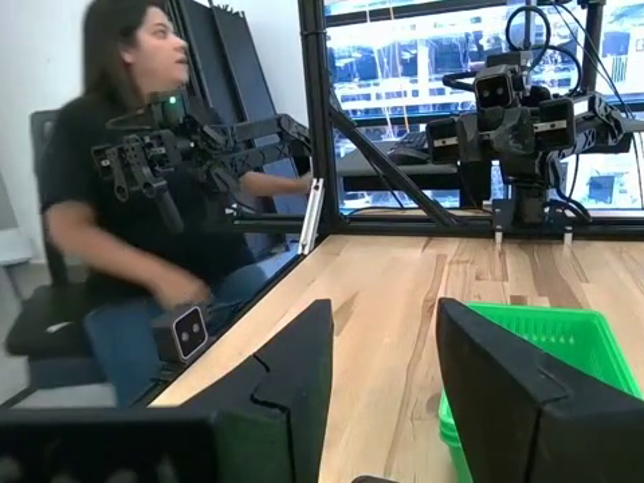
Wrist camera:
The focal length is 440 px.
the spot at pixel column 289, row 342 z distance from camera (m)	0.08
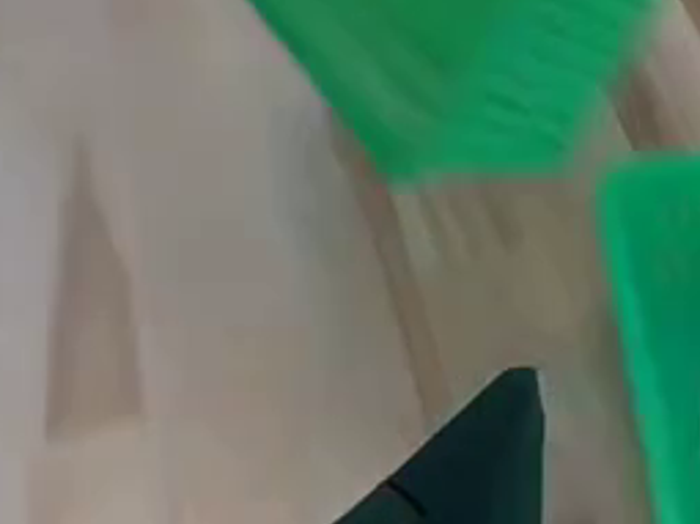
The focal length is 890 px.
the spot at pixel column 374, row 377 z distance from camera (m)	0.29
